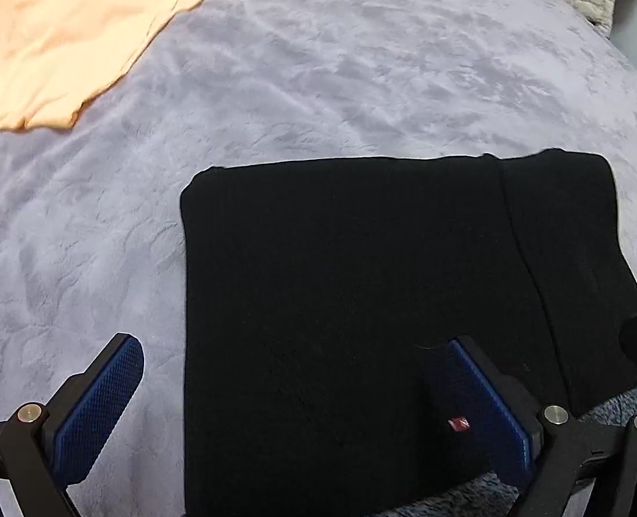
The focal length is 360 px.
How far back from the lens is the spot at (502,279)? Round it. Tell me briefly.
Approximately 0.15 m.

Depth of the spot at (92,204) from the viewer? Round it. Tell me briefly.
Somewhere near 0.20 m.

From the camera, how far is the spot at (34,421)? Round it. Tell me briefly.
Estimated at 0.06 m.

How far does the spot at (557,375) lie from the point of view of this shot? Round it. Tell me briefly.
Close to 0.13 m.

Say whether the spot at (568,111) is located less than 0.6 m from the camera that shot this.
Yep.

Quick one: depth of the spot at (119,256)? Round it. Answer in a sentence.
It's about 0.19 m away.

Length of the straight line joining the spot at (327,295) and the spot at (502,279)? Round it. Tell me briefly.
Somewhere around 0.08 m.

What's the camera depth reading for the spot at (327,295)? Round it. Tell me briefly.
Approximately 0.14 m.

